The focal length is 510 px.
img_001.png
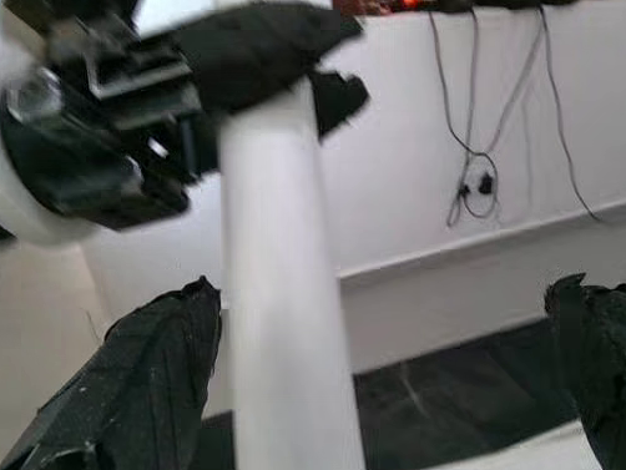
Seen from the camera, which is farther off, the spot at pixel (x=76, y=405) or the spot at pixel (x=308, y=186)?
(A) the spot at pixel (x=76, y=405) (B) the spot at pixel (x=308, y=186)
(B)
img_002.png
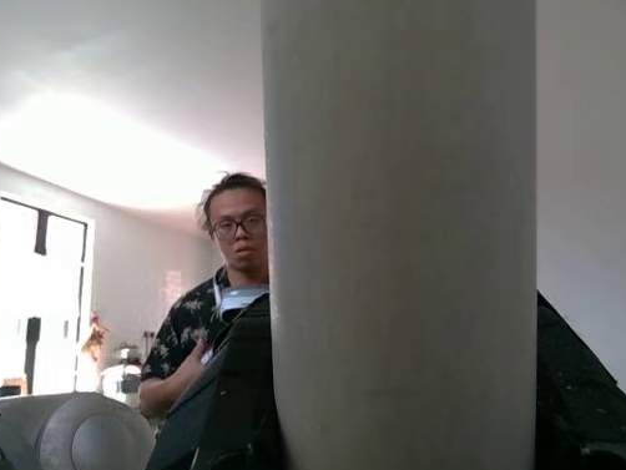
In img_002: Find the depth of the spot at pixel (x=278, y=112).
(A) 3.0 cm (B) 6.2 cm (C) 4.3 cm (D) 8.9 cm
(B)
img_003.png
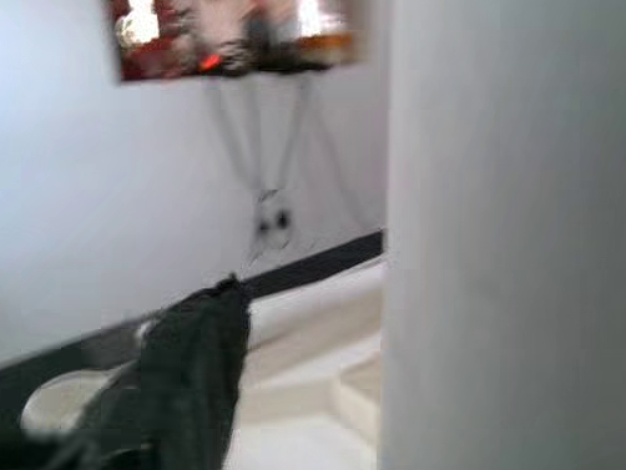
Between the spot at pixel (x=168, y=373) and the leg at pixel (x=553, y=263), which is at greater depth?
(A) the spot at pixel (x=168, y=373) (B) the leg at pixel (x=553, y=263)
(A)
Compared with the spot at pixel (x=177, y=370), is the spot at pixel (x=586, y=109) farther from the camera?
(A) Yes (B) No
(B)
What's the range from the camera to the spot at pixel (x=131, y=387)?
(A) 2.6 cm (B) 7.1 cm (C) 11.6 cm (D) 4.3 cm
(B)
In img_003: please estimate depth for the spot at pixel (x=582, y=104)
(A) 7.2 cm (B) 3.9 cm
(B)
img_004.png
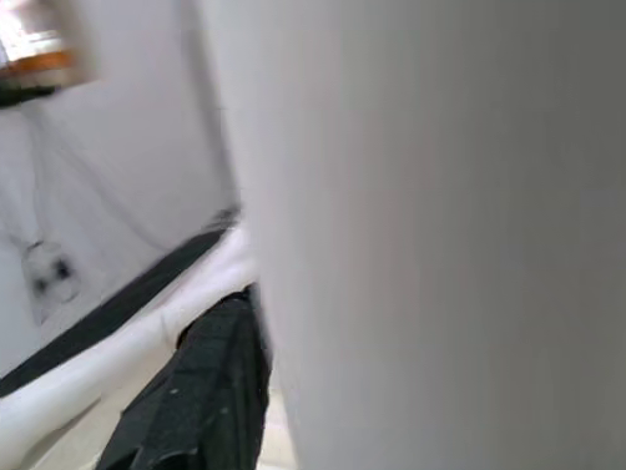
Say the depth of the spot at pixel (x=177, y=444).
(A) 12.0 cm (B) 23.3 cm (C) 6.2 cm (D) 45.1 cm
(C)
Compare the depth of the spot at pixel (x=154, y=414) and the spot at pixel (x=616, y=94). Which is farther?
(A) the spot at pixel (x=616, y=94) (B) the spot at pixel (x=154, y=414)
(B)
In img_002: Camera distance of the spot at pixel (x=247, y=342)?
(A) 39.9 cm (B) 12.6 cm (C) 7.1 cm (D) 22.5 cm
(C)
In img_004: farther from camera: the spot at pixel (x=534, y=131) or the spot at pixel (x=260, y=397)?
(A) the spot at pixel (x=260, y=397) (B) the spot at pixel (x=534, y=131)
(A)
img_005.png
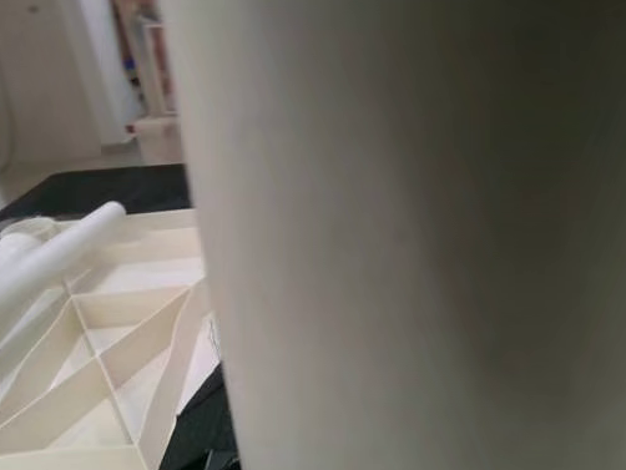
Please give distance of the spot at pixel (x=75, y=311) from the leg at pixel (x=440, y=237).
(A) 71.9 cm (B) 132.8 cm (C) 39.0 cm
(C)
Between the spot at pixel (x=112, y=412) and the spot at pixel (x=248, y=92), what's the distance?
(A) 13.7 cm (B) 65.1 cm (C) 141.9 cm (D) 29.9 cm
(D)
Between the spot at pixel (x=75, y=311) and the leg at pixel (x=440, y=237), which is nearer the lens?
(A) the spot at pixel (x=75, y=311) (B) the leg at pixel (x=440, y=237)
(B)
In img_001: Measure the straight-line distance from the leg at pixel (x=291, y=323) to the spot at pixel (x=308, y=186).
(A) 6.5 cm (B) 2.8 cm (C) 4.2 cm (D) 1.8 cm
(C)
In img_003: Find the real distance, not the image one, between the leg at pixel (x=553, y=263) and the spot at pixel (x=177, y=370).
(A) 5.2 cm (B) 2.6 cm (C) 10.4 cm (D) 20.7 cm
(A)
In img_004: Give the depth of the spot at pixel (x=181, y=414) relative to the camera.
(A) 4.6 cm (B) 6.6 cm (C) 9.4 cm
(B)
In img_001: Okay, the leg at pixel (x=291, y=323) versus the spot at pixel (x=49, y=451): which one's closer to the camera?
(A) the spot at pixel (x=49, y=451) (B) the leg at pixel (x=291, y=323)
(A)
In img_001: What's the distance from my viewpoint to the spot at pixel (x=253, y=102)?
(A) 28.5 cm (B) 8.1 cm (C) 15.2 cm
(C)
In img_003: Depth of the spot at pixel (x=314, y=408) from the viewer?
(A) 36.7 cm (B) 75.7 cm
(A)
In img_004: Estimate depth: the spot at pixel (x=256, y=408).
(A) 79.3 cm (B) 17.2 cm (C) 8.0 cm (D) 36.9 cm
(C)
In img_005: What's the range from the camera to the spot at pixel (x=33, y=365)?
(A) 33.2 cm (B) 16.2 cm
(A)
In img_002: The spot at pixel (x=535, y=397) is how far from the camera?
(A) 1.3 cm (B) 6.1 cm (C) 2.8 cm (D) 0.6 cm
(B)
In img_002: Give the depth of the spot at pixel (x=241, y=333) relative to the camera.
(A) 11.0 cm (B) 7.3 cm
(B)
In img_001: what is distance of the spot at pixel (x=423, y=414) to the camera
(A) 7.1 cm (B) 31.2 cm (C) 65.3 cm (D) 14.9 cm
(B)
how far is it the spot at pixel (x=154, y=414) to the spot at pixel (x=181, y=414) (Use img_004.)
0.4 cm
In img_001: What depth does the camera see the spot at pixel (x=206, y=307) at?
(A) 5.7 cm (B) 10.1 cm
(B)
